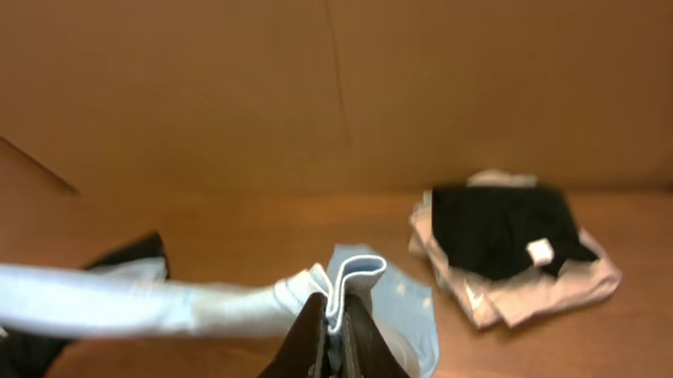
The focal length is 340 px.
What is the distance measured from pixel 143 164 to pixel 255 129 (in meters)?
0.347

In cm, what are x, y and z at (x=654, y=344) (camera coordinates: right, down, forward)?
(49.3, 24.2, 52.0)

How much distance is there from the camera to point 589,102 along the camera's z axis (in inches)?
21.58

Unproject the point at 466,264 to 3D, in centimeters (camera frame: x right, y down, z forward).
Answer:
(20.9, 12.1, 53.5)

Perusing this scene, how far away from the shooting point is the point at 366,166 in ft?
2.428

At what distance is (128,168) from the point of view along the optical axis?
862 mm

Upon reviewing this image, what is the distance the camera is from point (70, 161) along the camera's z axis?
2.855 feet

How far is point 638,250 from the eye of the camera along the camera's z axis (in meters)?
0.617

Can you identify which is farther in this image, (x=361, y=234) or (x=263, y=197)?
(x=263, y=197)

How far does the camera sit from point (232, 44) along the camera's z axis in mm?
539

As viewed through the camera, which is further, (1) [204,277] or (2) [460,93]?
(1) [204,277]

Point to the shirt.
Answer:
(158, 305)

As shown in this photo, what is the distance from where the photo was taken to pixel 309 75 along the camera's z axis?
0.568 metres

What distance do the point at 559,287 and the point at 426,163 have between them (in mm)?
320

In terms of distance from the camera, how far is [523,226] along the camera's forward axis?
1.714 feet

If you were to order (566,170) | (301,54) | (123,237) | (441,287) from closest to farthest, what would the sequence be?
(301,54), (441,287), (566,170), (123,237)

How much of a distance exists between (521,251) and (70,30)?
79.3cm

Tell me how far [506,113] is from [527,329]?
1.198ft
